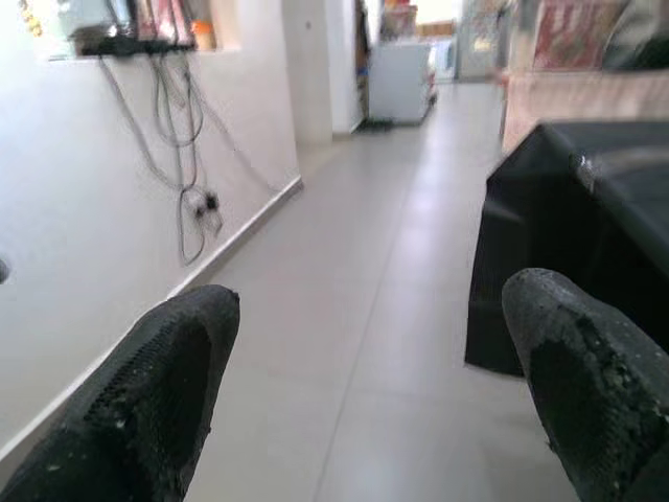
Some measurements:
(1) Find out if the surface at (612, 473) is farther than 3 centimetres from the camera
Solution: Yes.
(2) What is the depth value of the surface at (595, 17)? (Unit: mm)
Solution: 1059 millimetres.
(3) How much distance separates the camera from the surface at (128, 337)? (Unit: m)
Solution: 0.073 metres.
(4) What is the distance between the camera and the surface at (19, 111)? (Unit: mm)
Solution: 871 millimetres.
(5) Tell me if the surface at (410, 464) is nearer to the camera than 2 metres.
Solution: Yes.
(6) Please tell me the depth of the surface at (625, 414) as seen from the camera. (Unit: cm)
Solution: 6.2 centimetres.
